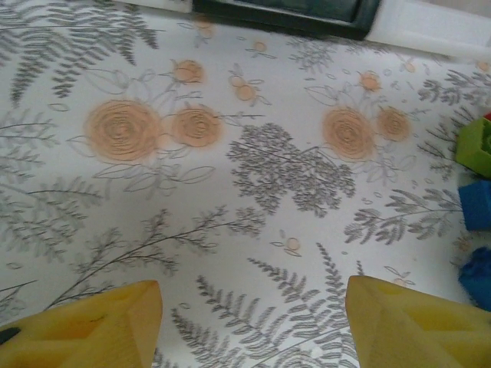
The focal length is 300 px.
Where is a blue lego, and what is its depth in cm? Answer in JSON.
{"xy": [474, 195], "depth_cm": 20.8}
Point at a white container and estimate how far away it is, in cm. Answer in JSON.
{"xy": [447, 27], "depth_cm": 21.5}
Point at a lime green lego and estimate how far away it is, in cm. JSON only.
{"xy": [474, 136], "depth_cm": 21.7}
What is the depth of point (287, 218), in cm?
17.8
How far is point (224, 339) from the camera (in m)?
0.15
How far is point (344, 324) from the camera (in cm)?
16.7
